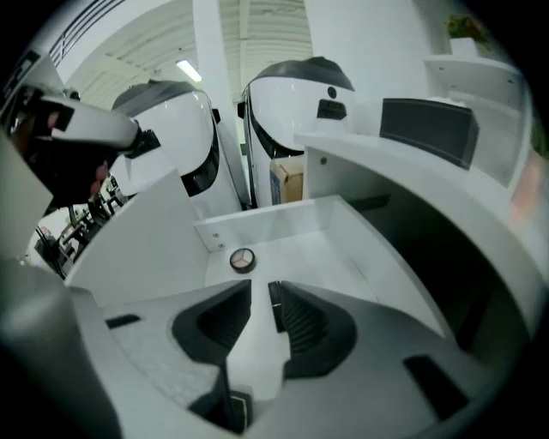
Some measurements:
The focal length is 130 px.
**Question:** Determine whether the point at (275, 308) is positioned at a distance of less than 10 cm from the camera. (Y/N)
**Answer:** N

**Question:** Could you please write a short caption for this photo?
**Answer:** A robot gripper reaches towards a white open compartment, with large white machines standing in the background.

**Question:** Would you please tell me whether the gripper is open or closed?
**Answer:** Open

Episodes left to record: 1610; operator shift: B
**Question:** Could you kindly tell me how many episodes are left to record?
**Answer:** There are 1610 episodes left to record.

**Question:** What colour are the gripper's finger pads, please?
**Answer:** Black

